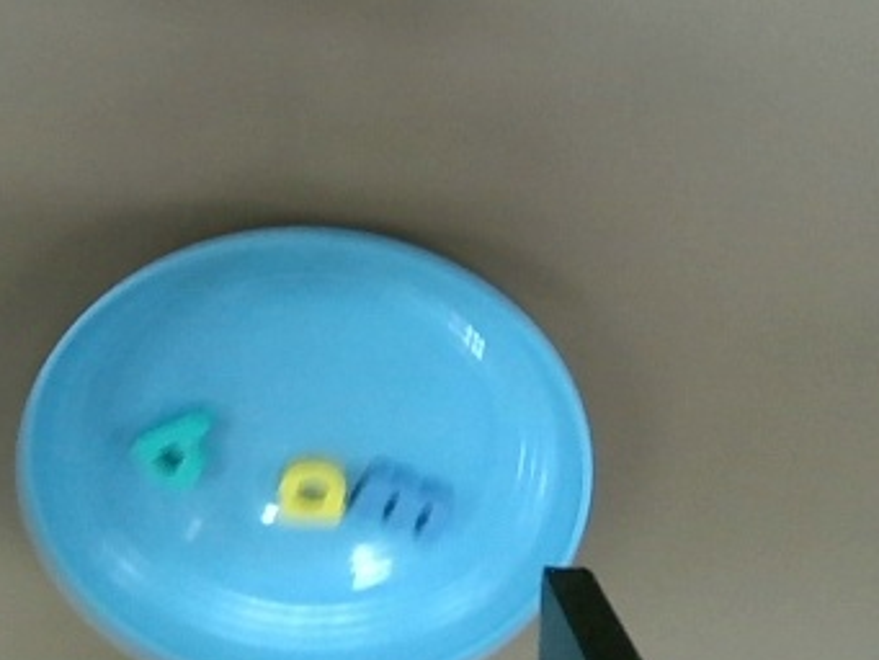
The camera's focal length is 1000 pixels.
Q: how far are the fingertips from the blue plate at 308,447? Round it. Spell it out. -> Eight inches.
